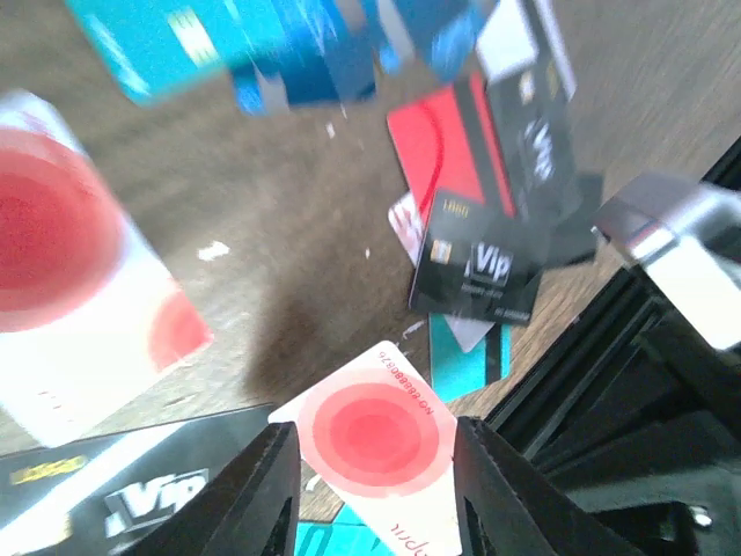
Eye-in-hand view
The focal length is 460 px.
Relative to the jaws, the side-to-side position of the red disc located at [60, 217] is 9.0 centimeters to the left.
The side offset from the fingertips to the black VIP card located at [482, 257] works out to 5.3 centimeters to the right.
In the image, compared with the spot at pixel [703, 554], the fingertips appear higher.
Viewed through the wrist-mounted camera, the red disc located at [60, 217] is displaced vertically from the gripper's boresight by 3.4 centimeters up.
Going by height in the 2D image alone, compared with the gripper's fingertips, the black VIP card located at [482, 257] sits higher.
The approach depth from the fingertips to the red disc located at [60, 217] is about 5.2 centimeters.
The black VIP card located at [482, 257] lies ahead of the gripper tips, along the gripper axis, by 14.0 centimeters.
